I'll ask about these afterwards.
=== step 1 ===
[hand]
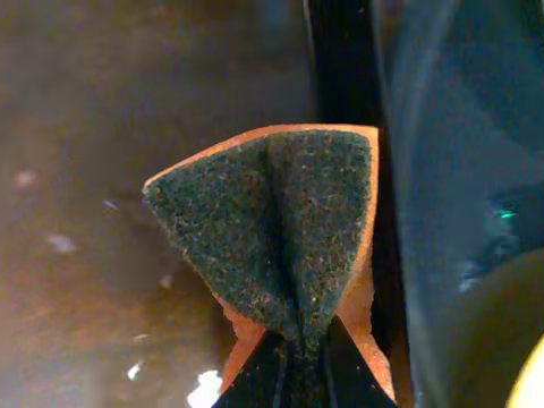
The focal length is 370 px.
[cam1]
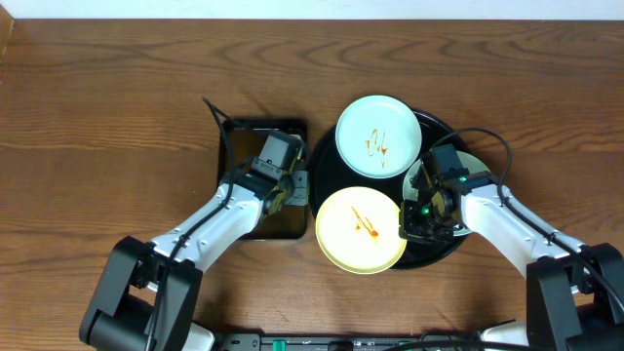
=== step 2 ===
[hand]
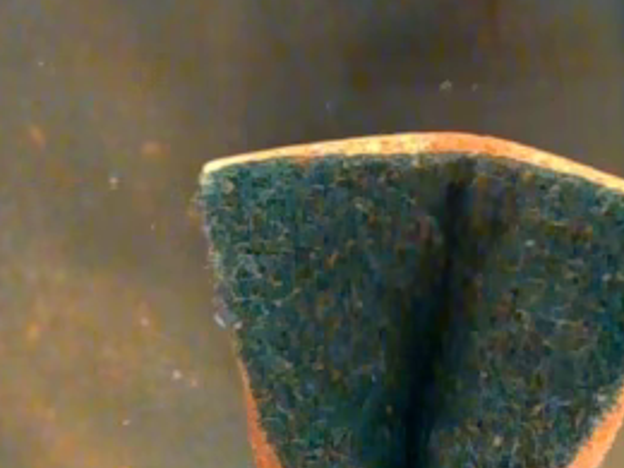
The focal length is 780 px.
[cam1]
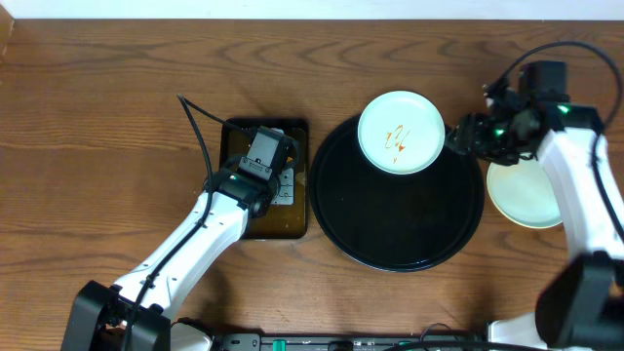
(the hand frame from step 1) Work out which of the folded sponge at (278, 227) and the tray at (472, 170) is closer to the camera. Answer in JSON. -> {"estimate": "folded sponge"}
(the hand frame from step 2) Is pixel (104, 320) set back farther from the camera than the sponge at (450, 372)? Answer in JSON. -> {"estimate": true}
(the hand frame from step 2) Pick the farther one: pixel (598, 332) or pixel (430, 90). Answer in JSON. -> {"estimate": "pixel (430, 90)"}
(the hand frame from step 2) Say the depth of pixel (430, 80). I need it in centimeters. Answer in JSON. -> {"estimate_cm": 17.3}
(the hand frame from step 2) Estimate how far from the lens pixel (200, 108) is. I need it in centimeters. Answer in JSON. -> {"estimate_cm": 17.7}
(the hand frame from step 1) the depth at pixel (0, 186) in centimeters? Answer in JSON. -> {"estimate_cm": 11.7}
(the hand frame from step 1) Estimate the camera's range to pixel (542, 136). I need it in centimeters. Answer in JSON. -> {"estimate_cm": 13.2}
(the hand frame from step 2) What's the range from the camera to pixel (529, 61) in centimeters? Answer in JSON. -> {"estimate_cm": 17.2}
